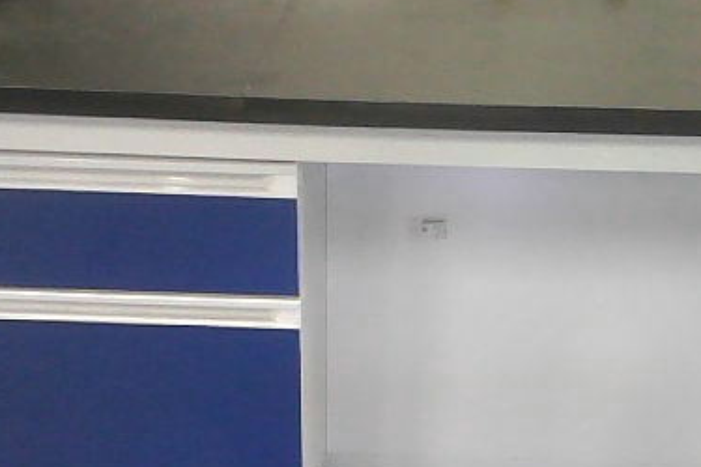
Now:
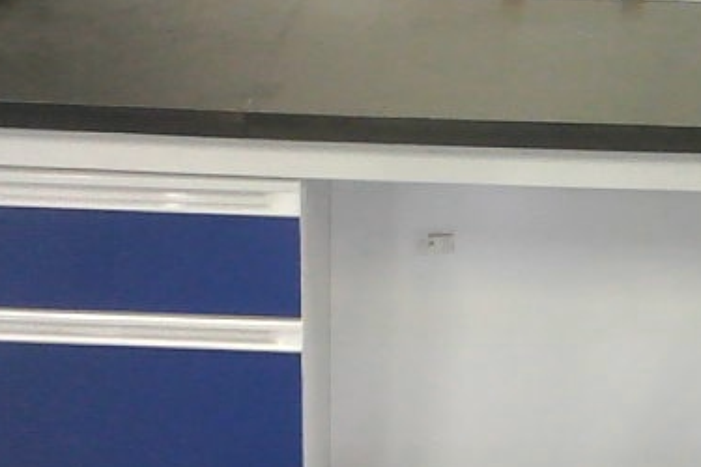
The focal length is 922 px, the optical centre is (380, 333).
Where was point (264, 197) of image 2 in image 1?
[262, 179]
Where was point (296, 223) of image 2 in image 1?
[293, 205]
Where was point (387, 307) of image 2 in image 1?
[382, 291]
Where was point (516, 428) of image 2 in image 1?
[508, 409]
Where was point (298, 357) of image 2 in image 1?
[296, 334]
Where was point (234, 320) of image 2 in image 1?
[234, 299]
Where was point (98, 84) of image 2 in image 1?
[103, 72]
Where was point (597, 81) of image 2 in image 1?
[581, 68]
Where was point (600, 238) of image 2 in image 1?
[588, 223]
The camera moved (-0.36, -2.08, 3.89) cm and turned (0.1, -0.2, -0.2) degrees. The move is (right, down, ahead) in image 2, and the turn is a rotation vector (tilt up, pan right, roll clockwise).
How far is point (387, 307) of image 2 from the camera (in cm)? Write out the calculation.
Same point in image 1: (382, 291)
Lens distortion: small
Without the rotation = (382, 291) rotated by (-0.1, 0.2, 0.2) degrees = (385, 293)
Disparity in y = 293 − 307 = -14 px
Pixels from centre = 293 − 333 = -40 px
Depth = (focal length × move down − pixels from centre × move ahead) ÷ disparity = (922 × (-2.08) − (-40) × 3.89) ÷ (-14) = (-1917.76 − (-155.6)) ÷ (-14) = -1762.16 ÷ (-14) = 125.9 cm
